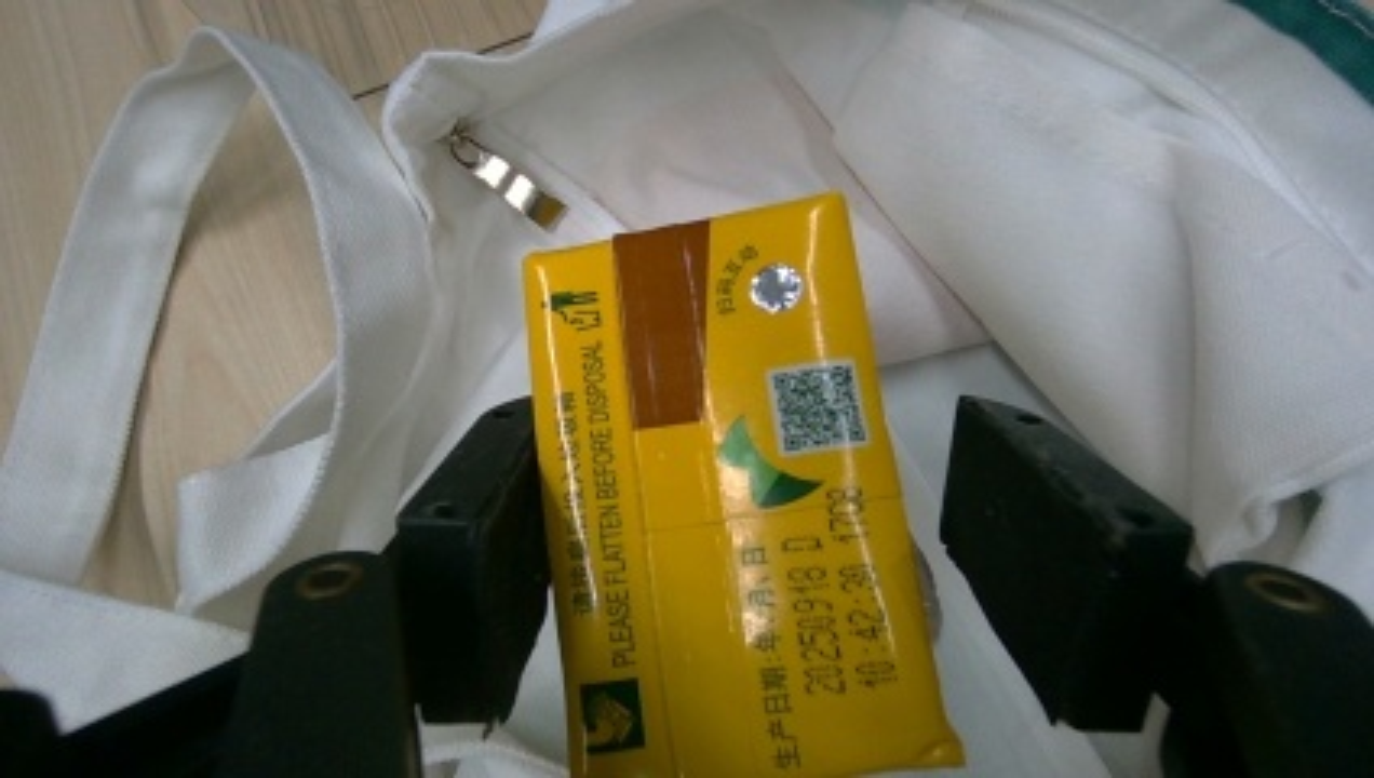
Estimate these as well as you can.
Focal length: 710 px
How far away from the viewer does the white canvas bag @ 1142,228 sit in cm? 15.9 cm
